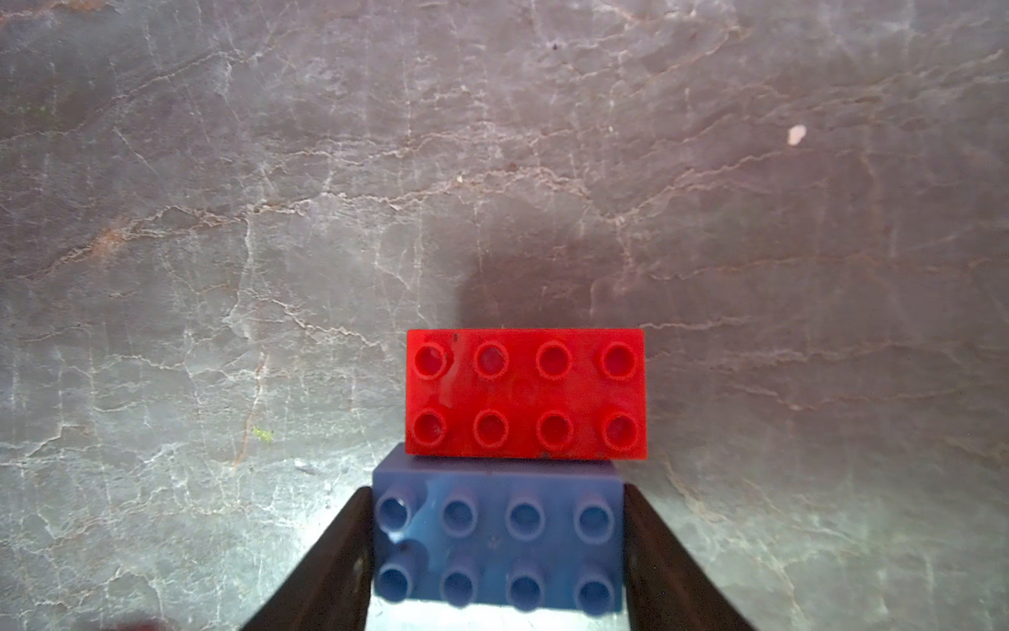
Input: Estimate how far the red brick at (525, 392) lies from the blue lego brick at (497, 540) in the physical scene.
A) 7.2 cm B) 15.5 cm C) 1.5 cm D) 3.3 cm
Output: D
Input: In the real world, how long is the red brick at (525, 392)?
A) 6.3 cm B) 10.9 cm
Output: A
